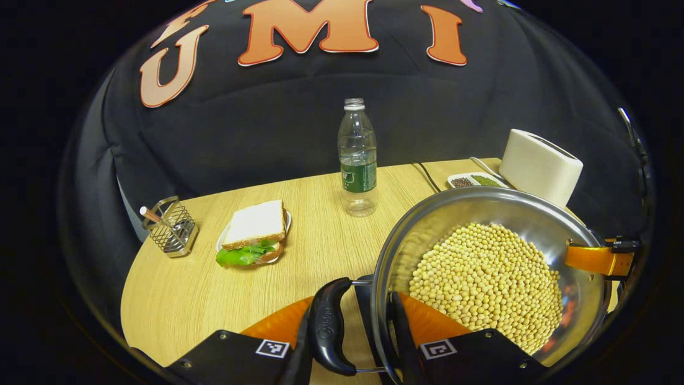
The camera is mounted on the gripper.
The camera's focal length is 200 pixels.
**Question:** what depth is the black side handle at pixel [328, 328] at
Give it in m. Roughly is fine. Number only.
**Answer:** 0.08

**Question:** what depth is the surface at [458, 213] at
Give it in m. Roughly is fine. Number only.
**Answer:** 0.17

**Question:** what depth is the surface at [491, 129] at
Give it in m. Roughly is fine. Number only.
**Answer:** 0.46

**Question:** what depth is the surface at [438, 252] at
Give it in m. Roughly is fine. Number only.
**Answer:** 0.17

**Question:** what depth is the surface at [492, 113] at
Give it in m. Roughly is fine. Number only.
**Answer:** 0.42

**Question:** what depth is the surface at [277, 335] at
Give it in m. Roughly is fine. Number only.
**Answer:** 0.07

